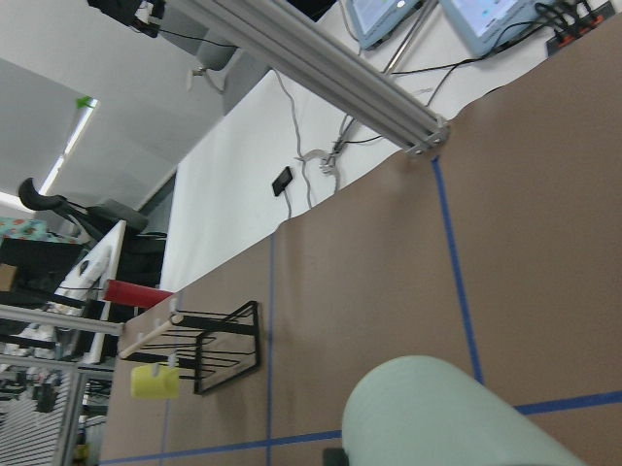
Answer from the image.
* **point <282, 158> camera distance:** 47.7 inches.
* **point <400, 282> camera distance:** 25.5 inches.
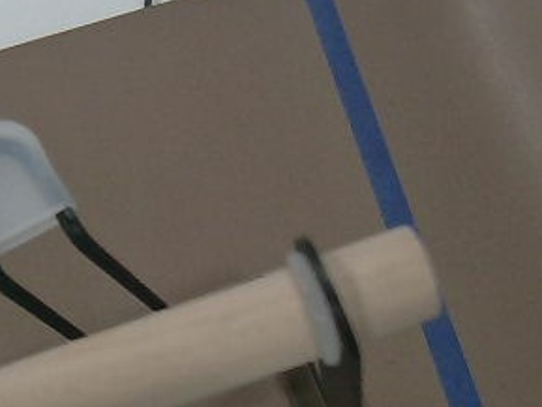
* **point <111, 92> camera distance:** 14.0 inches.
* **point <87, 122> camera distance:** 13.8 inches.
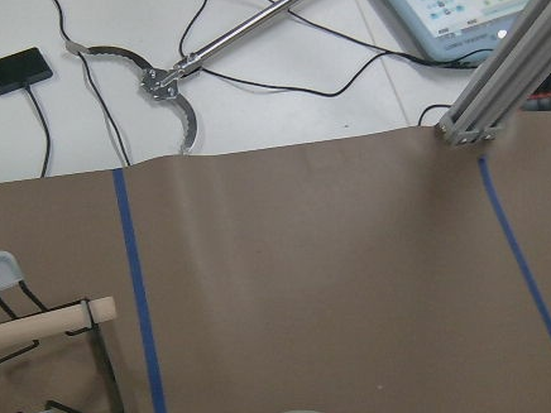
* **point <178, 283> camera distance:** 21.4 inches.
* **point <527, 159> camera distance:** 27.5 inches.
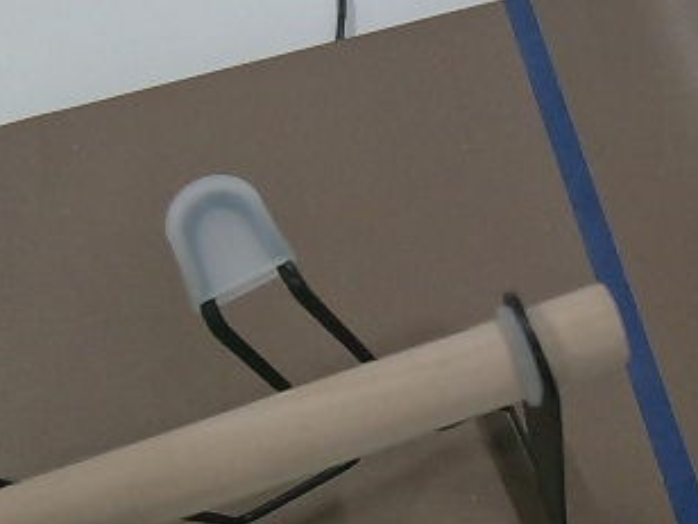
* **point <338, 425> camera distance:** 6.4 inches.
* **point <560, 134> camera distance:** 15.0 inches.
